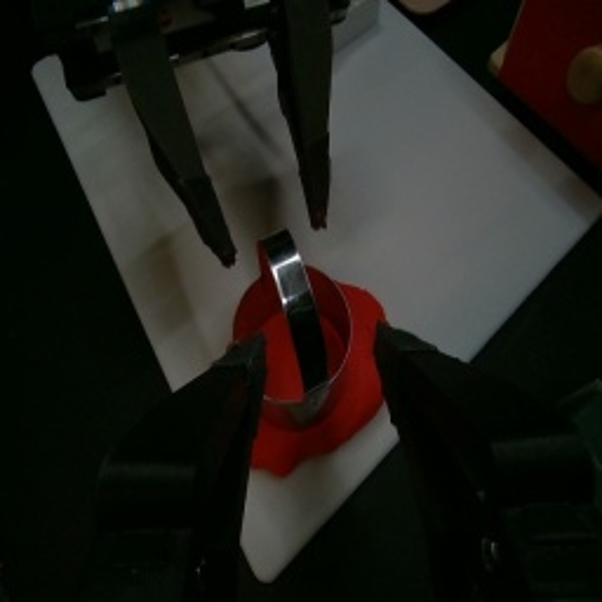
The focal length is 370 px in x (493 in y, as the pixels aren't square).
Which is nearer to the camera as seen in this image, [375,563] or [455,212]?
[375,563]

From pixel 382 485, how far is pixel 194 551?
0.14m

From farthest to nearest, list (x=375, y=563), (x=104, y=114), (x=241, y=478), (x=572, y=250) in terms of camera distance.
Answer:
(x=104, y=114) > (x=572, y=250) > (x=375, y=563) > (x=241, y=478)

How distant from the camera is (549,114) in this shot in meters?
0.24

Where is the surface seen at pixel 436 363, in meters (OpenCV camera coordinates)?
(0.038, 0.014, 0.106)

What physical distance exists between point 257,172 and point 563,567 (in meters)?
0.23

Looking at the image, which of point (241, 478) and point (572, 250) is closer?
point (241, 478)

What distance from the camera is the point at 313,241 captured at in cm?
23.9

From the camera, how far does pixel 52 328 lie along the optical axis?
234mm

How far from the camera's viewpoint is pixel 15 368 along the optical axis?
0.23 metres

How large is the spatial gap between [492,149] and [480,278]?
7.8 centimetres

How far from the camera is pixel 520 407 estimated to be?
81 mm

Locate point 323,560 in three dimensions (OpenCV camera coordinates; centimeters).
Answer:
(1.0, 9.4, 17.6)

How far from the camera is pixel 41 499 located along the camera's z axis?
0.643 feet

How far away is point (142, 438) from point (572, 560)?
8.4 centimetres

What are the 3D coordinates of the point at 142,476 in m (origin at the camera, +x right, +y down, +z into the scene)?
(-0.031, 0.026, 0.071)

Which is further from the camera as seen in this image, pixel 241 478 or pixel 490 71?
pixel 490 71

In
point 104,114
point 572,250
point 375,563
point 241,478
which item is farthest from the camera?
point 104,114

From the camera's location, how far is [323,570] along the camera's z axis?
17.5 cm

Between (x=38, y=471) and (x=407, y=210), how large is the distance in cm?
24.6

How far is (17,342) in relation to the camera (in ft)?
0.76

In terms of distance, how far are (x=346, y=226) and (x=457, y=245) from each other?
0.228 feet

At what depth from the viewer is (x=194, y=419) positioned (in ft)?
0.28
